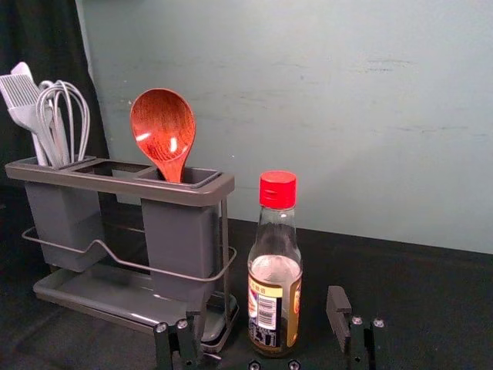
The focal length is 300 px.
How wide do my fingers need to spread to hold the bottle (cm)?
4.4
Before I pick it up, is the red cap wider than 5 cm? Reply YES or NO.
NO
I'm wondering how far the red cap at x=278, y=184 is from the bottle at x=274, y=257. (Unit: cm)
6.2
